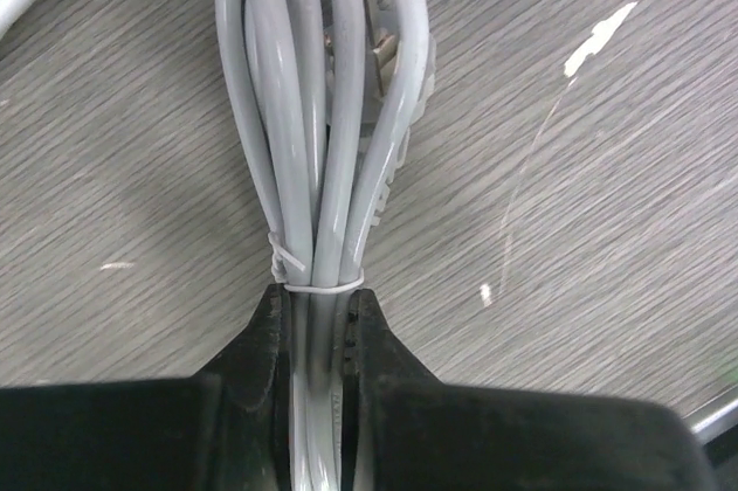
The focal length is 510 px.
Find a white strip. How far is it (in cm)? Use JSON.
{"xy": [604, 30], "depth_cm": 15.6}
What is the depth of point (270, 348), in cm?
9.7
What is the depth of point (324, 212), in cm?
12.3
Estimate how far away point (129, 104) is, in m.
0.15
